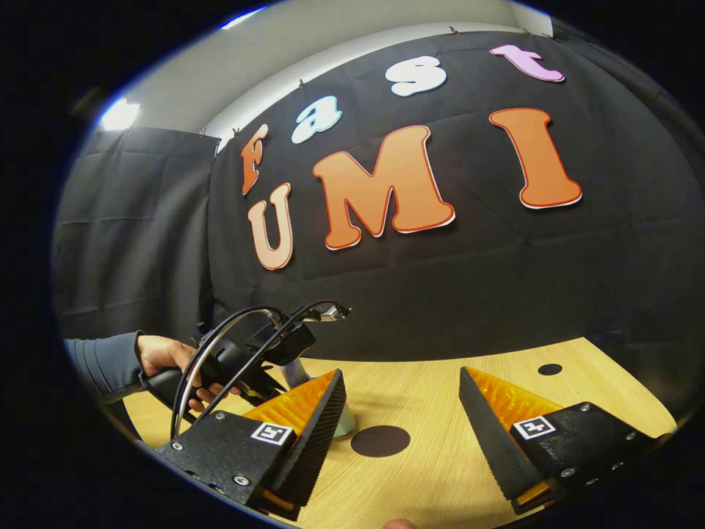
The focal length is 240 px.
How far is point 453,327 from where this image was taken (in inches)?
19.93

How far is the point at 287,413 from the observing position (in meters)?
0.093

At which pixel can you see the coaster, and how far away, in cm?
[380,441], 26.3 cm

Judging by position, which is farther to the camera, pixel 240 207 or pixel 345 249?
pixel 240 207

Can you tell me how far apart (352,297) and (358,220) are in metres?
0.240

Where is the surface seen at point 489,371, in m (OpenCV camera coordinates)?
(0.279, 0.260, 0.390)

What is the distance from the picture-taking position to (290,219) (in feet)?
2.519

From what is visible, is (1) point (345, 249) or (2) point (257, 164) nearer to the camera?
(1) point (345, 249)

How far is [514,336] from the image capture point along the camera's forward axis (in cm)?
42.5

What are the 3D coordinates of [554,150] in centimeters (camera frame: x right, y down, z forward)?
(42.6, -30.2, 31.5)

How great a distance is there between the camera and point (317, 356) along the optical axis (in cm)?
77.0

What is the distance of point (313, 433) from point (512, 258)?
0.497 metres

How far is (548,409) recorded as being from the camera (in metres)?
0.058

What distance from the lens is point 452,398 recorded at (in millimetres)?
337

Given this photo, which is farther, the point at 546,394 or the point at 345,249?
the point at 345,249

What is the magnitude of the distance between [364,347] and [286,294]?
346mm

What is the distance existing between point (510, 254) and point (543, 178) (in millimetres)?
214

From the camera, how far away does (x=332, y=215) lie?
651 millimetres
